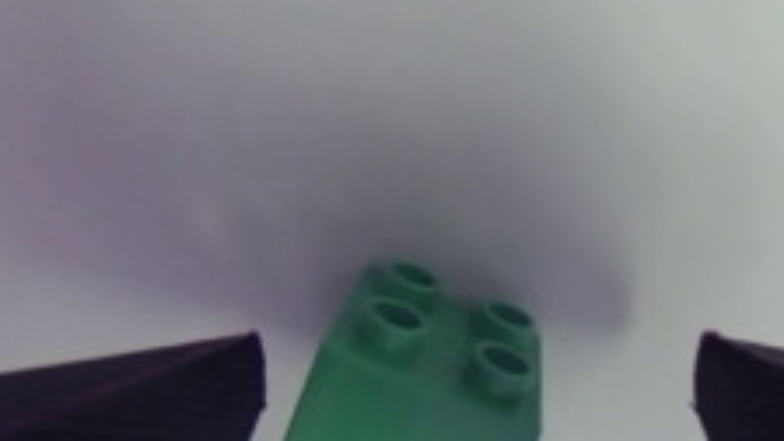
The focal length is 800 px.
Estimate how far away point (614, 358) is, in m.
0.131
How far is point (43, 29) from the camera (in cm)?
12.5
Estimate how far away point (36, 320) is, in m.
0.137
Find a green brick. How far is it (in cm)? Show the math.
Location: (418, 393)
Edge pixels: (319, 345), (538, 438)
Span in pixels = sqrt((538 - 319)**2 + (438 - 345)**2) = 238 px
Physical span ~ 3.1 cm
Depth = focal length * physical span / span in pixels = 800 * 3.1 / 238 = 10.4 cm
